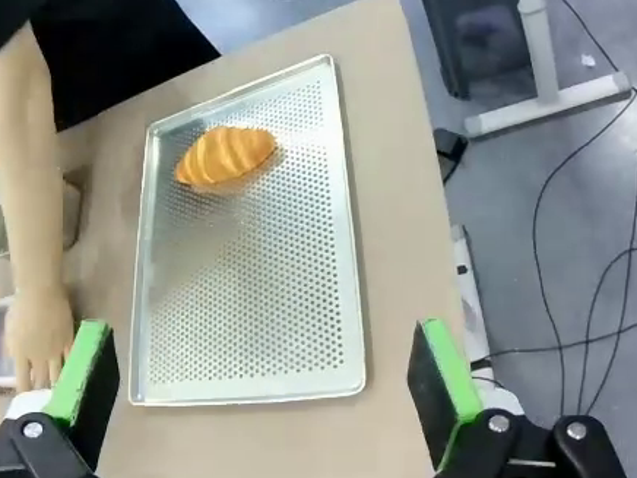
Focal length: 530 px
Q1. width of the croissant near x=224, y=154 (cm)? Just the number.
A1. 6.6

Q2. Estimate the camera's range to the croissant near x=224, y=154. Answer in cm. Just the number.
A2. 63.2

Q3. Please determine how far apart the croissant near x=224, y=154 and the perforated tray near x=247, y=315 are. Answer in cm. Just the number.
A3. 19.2

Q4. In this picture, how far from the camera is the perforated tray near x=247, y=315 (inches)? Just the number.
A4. 22.8

